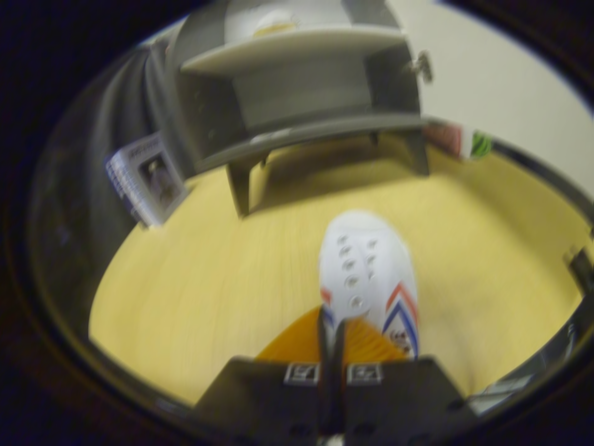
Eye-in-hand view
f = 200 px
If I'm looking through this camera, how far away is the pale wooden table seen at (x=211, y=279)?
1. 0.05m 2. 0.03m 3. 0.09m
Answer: 3
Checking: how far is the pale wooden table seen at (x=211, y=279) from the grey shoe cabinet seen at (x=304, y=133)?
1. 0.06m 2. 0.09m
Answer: 2
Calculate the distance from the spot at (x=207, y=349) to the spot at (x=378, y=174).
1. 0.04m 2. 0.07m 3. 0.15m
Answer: 3
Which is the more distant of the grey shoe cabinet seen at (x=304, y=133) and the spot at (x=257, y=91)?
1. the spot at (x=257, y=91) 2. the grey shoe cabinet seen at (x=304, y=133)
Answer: 1
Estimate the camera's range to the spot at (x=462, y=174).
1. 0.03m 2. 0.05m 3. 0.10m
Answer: 3
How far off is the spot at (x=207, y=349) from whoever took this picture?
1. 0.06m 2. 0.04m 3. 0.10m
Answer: 1
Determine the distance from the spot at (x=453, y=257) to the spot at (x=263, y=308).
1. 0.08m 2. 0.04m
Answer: 1
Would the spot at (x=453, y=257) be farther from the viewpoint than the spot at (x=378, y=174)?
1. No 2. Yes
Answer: 1
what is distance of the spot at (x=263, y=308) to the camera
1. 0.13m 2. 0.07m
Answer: 2
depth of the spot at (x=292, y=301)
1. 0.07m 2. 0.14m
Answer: 1
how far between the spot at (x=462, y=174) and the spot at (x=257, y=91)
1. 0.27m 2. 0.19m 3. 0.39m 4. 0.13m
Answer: 2
